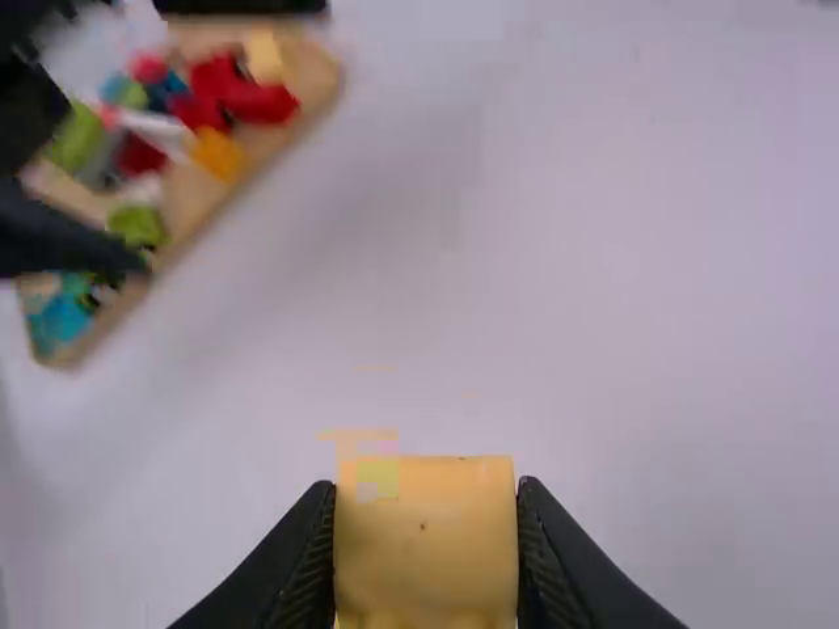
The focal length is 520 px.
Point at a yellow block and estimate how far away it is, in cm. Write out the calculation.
Location: (426, 544)
Opposite edges: (334, 542), (517, 542)
Span in the image = 517 - 334 = 183 px
Real span ≈ 3.0 cm
Distance = focal length * real span / span in the image = 520 * 3.0 / 183 = 8.5 cm
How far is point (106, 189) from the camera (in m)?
0.52
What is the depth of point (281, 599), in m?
0.06
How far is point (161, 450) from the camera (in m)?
0.39
